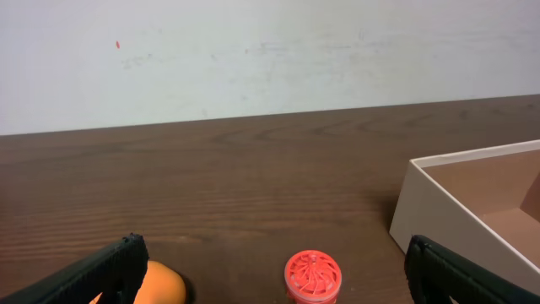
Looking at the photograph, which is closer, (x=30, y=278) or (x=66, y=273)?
(x=66, y=273)

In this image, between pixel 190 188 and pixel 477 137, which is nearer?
pixel 190 188

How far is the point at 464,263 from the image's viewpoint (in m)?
0.071

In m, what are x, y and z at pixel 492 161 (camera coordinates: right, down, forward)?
(0.235, 0.010, 0.290)

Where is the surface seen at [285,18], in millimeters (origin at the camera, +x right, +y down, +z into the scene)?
(25, -258, 524)

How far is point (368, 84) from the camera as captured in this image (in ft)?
2.012

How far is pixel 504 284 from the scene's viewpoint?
0.201ft

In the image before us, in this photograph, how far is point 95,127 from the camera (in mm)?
585

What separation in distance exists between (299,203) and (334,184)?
2.67 inches

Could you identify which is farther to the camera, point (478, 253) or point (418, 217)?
point (418, 217)

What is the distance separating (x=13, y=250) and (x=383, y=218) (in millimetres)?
435

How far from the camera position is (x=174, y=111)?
588 mm

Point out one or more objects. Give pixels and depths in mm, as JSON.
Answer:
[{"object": "orange toy", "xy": [164, 285], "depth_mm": 215}, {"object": "red round toy", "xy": [314, 276], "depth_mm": 245}]

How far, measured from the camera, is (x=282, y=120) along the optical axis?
0.593 meters

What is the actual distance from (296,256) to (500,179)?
0.821 ft

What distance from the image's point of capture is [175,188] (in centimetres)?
40.2

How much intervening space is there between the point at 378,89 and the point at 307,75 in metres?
0.173

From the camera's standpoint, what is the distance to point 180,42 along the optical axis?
523 mm
